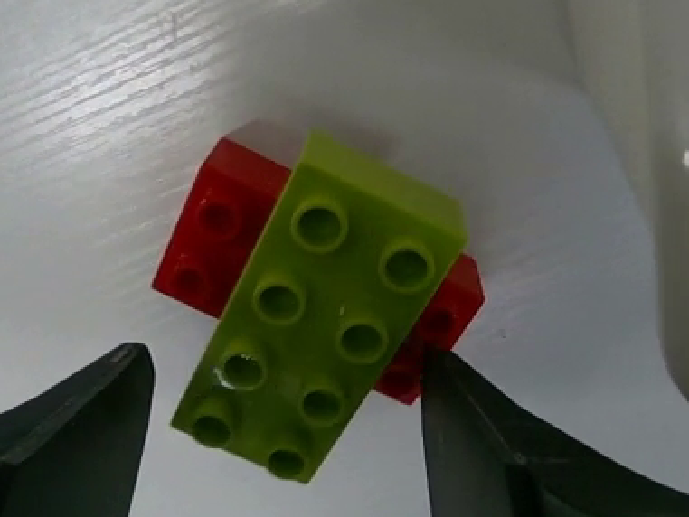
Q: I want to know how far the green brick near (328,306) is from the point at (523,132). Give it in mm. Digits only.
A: 58
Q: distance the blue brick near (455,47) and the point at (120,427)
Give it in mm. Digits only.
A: Not in this picture
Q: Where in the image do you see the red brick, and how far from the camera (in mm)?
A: (210,234), 137mm
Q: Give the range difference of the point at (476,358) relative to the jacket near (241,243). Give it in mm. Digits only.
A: Not in view
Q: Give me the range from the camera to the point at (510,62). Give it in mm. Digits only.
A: 144
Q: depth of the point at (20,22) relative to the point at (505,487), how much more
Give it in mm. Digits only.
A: 68
